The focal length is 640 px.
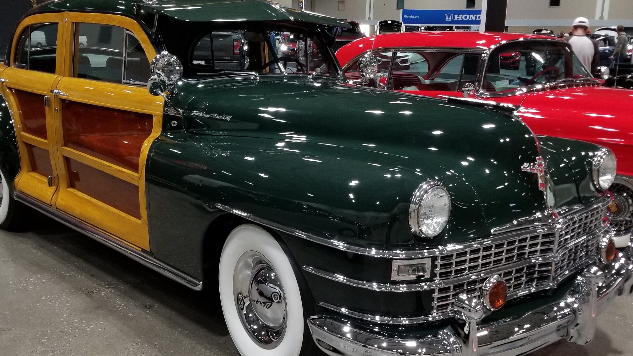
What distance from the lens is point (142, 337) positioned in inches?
126

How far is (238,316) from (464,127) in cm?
132

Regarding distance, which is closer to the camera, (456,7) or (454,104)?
(454,104)

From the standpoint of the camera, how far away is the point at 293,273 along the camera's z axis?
8.24ft

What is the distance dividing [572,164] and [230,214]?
1.63 meters

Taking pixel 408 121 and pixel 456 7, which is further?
pixel 456 7

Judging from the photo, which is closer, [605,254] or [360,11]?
[605,254]

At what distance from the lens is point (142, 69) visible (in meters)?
3.45

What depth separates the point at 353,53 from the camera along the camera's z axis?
255 inches

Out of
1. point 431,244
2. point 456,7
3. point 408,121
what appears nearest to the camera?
point 431,244

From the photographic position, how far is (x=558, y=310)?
8.40 feet

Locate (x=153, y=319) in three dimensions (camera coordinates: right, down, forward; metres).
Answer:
(-0.87, 0.76, 3.40)

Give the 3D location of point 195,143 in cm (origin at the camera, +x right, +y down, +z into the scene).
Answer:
(-58, -16, 303)

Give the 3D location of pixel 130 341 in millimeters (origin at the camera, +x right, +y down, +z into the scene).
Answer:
(-931, 817, 3163)

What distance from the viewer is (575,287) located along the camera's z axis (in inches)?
107

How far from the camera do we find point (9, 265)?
413 centimetres

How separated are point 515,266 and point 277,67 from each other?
6.11ft

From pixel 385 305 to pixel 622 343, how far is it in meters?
1.70

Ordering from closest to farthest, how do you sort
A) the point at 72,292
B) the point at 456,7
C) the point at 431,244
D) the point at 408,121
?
the point at 431,244 < the point at 408,121 < the point at 72,292 < the point at 456,7

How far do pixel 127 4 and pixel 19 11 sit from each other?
7.92 metres

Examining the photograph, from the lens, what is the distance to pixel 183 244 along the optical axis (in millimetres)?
3022

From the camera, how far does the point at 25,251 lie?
14.4ft

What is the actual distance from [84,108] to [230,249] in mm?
1529
